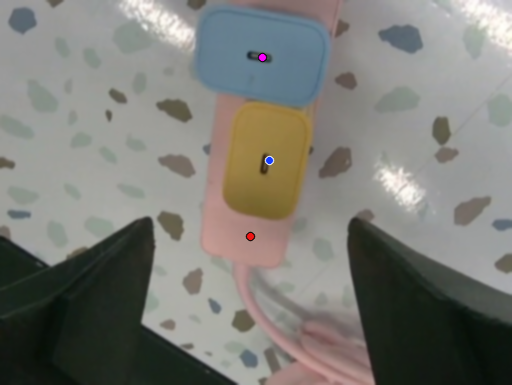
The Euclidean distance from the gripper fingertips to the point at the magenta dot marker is 6 centimeters.
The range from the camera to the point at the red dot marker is 21 centimeters.
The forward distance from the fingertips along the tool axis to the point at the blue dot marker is 2 centimeters.
